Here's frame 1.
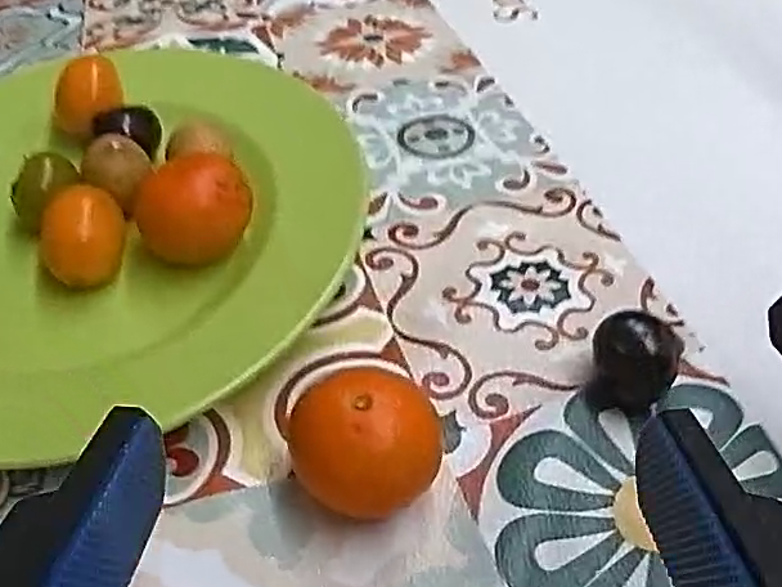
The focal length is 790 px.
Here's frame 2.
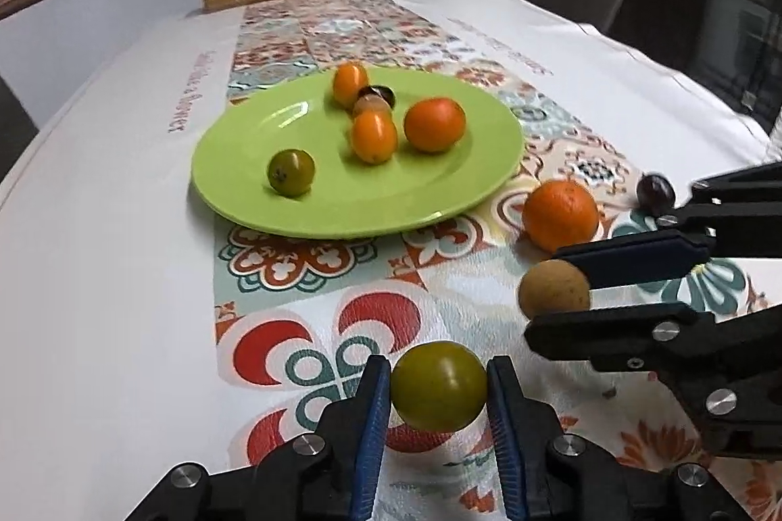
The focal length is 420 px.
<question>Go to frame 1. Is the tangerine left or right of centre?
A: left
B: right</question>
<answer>A</answer>
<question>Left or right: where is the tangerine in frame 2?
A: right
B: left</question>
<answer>A</answer>
